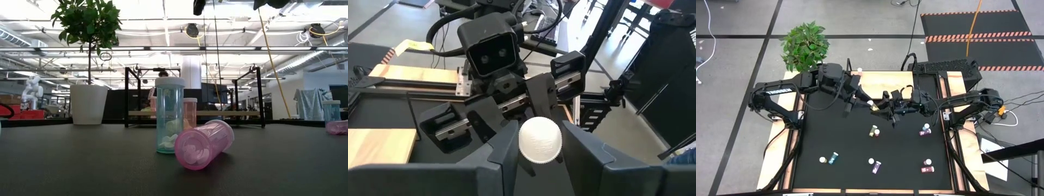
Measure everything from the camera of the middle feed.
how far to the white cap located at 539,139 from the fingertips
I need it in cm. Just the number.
1.5
